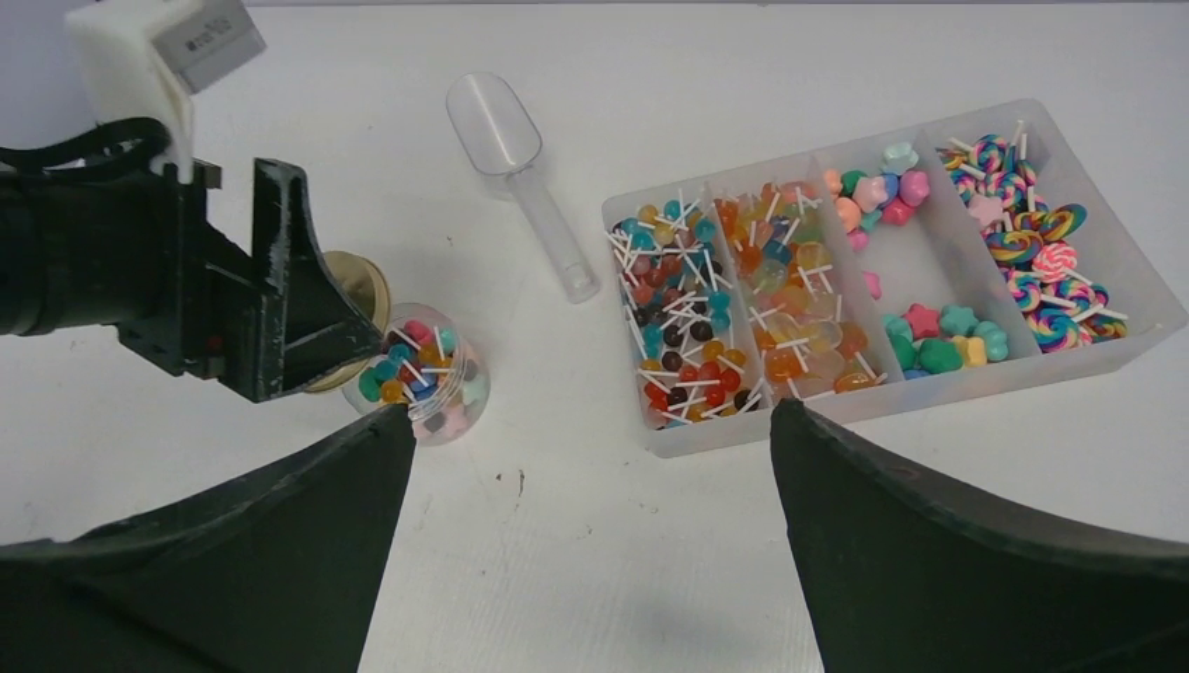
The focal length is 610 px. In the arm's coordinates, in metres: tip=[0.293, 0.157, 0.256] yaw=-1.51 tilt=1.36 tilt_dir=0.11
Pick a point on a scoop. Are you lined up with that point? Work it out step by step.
Scoop: pixel (497, 132)
Where the gripper would land if it went straight down: (677, 551)
Error right in the picture ≈ -0.132 m
Error up in the picture ≈ 0.345 m
Picture right, in the arm's axes = (cos(yaw), sin(yaw)) = (cos(-1.51), sin(-1.51)) = (0.061, -0.998)
Picture up, in the arm's axes = (-sin(yaw), cos(yaw)) = (0.998, 0.061)
Move = error right × picture right + error up × picture up = -0.132 × (0.061, -0.998) + 0.345 × (0.998, 0.061) = (0.336, 0.153) m
Target = tip + move = (0.293, 0.157) + (0.336, 0.153) = (0.629, 0.310) m
Length of the move = √(0.336² + 0.153²) = 0.369 m
Lined up (within 0.02 m)? 0.369 ≥ 0.02, so no
